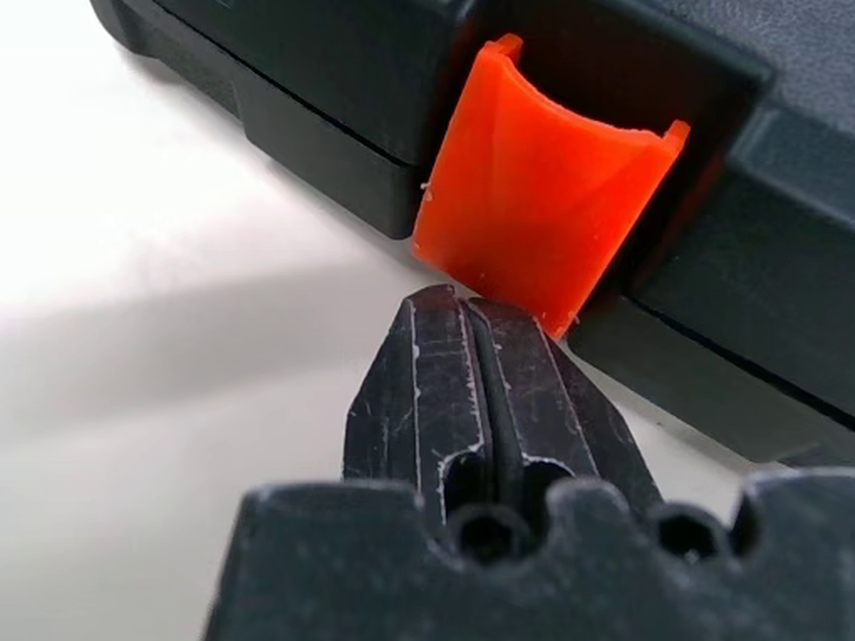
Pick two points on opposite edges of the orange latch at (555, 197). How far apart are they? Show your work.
Physical size ≈ 2.7 cm
Edge pixels: (442, 139), (629, 235)
Size in pixels = √((629 − 442)² + (235 − 139)²) = 210 px
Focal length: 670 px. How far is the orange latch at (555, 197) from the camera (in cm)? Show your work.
Distance from the camera = focal length × physical size ÷ size in pixels = 670 × 2.7 ÷ 210 = 8.6 cm
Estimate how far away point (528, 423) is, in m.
0.064
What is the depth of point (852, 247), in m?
0.066
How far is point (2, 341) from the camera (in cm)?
10.6
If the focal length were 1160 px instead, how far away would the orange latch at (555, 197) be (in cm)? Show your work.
Distance from the camera = focal length × physical size ÷ size in pixels = 1160 × 2.7 ÷ 210 = 14.9 cm
